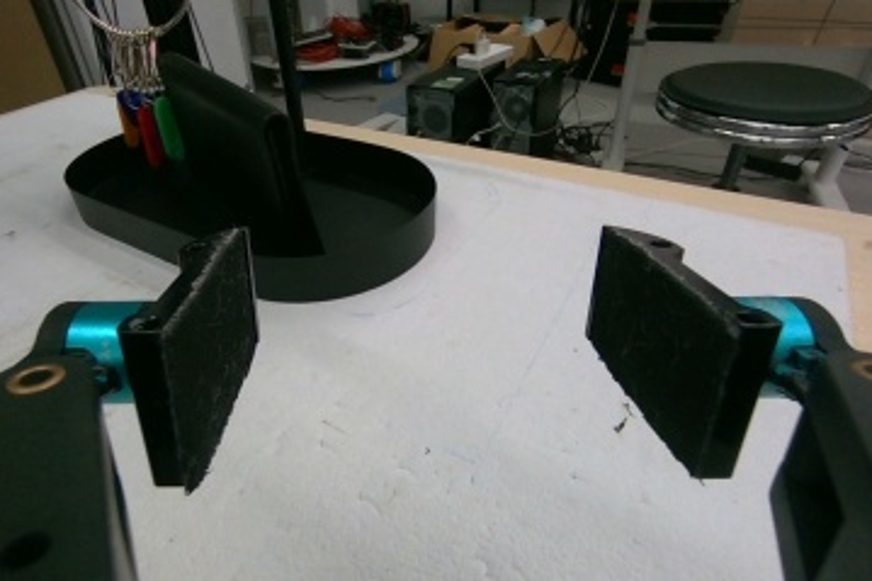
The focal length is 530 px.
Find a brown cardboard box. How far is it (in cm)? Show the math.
Position in the image: (555, 42)
Endpoints: (431, 44), (574, 33)
Size in the image = sqrt((574 - 431)^2 + (44 - 33)^2) = 143 px
Real size: about 65.3 cm
Depth = focal length * real size / size in the image = 530 * 65.3 / 143 = 242.0 cm
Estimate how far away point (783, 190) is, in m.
1.633
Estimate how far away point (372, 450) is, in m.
0.211
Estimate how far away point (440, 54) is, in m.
2.516
